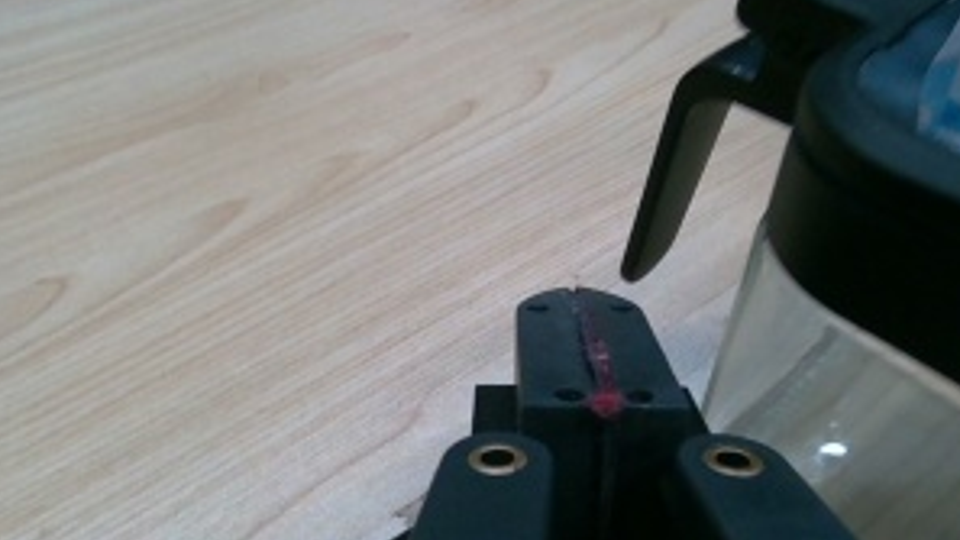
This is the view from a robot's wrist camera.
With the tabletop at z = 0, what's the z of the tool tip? 37 millimetres.
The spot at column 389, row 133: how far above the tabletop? 0 millimetres.
